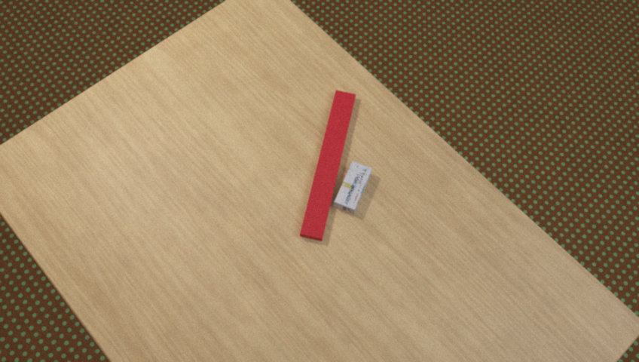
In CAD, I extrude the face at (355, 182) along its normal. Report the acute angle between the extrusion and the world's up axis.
0°
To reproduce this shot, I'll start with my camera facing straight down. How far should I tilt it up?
25°
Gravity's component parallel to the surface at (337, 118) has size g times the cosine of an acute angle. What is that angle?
90°
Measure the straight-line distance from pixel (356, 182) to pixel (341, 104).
14 cm
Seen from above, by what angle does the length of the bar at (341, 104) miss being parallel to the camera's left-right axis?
78°
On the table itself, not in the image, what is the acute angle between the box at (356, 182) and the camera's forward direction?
18°
